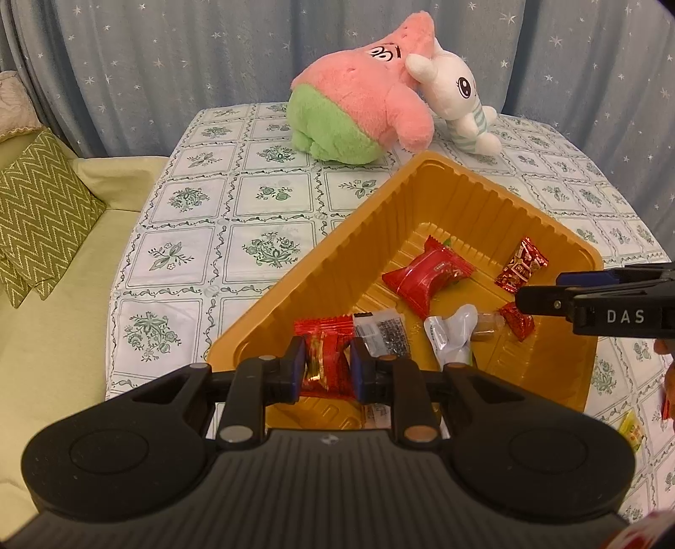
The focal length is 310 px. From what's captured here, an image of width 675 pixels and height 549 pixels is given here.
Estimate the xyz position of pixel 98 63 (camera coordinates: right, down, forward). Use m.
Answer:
(-0.699, -0.616, 0.597)

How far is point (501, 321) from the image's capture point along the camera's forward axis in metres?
0.240

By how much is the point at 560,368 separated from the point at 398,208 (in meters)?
0.187

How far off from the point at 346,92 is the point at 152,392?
1.078ft

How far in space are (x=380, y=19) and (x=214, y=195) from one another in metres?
0.519

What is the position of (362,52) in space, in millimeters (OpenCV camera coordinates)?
(41, -268, 325)

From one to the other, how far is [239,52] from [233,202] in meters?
0.509

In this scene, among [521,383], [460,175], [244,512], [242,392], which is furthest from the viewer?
[460,175]

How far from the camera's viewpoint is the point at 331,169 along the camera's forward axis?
0.373 meters

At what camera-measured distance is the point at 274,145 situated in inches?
16.19

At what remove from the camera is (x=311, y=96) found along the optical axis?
0.320 metres

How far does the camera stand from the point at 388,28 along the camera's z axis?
1.686 ft

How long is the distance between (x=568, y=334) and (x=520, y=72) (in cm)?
67.0

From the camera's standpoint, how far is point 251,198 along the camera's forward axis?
33.5 cm

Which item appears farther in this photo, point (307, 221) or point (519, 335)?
point (307, 221)

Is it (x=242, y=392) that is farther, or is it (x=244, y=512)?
(x=242, y=392)

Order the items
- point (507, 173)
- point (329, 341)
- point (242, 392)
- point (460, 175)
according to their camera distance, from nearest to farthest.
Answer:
1. point (242, 392)
2. point (329, 341)
3. point (460, 175)
4. point (507, 173)

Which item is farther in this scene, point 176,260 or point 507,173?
point 507,173

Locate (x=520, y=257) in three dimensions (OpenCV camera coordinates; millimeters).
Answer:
(180, -9, 257)

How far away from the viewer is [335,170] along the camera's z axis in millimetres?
373

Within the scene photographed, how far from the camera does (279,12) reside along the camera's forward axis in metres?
0.522

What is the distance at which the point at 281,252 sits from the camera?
286mm

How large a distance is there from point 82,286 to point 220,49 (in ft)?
2.269
